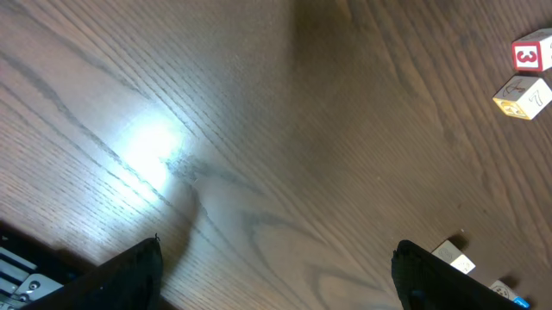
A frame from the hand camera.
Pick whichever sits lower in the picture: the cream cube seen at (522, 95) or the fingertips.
the fingertips
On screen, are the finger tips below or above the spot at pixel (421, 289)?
above
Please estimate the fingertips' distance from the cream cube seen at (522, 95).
31.2 cm
